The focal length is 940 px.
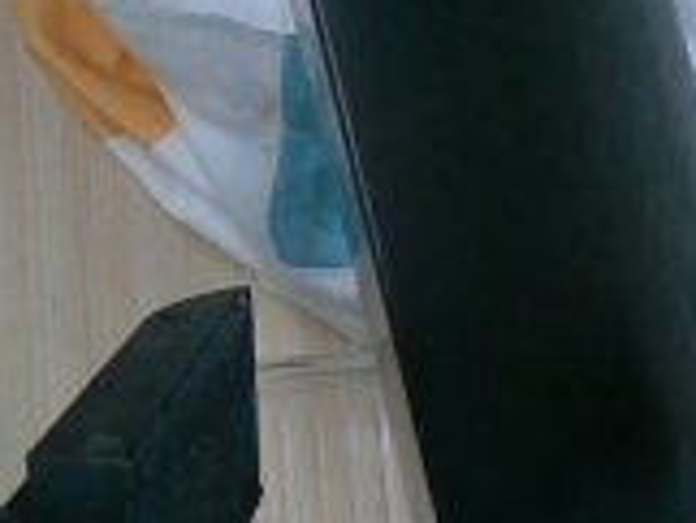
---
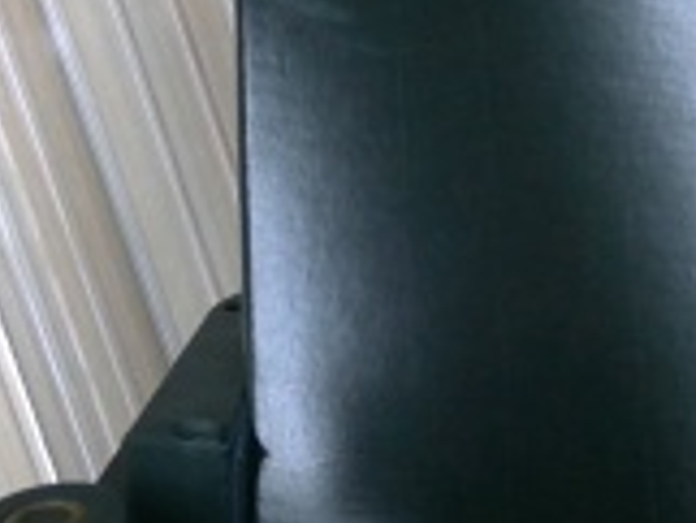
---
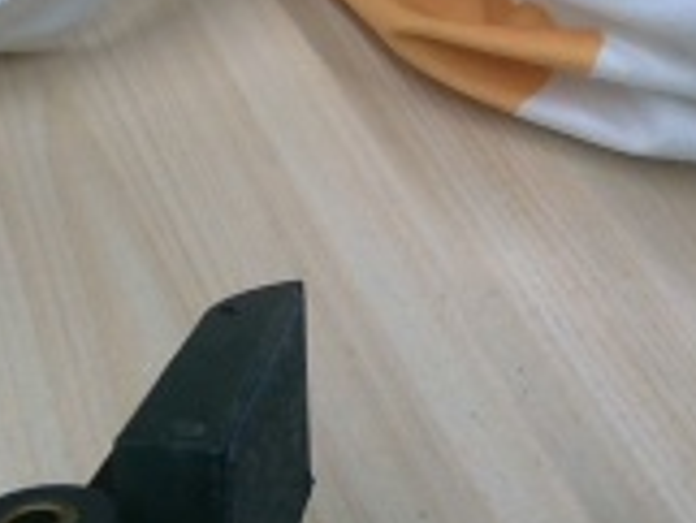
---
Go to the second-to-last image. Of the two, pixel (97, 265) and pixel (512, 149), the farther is pixel (97, 265).
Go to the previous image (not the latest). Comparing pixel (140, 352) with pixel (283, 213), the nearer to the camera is pixel (283, 213).
